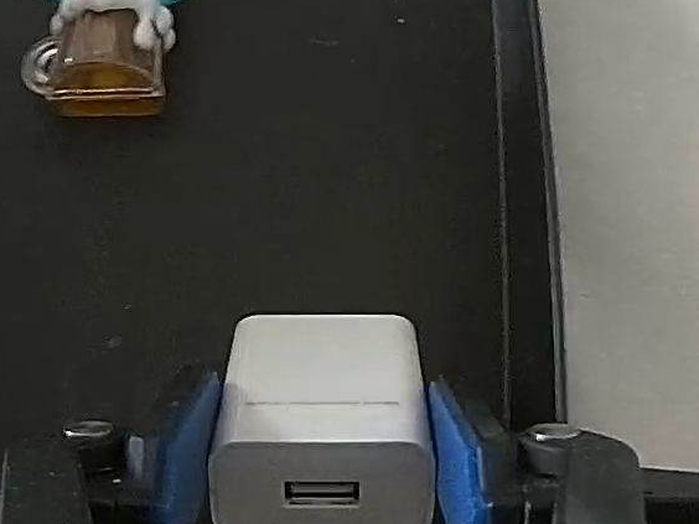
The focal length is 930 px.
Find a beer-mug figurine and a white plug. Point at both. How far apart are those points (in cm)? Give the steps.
Beer-mug figurine: at (97, 63), depth: about 21.5 cm
White plug: at (324, 432), depth: about 12.2 cm
Difference in the image plane: about 8.1 cm
Depth difference = 21.5 - 12.2 = 9.3 cm
Straight-line distance = sqrt(difference in the image plane^2 + depth difference^2) = sqrt(8.1^2 + 9.3^2) = 12.3 cm
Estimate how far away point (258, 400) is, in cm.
12.8
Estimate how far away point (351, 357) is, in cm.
13.6
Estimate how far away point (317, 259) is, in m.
0.204
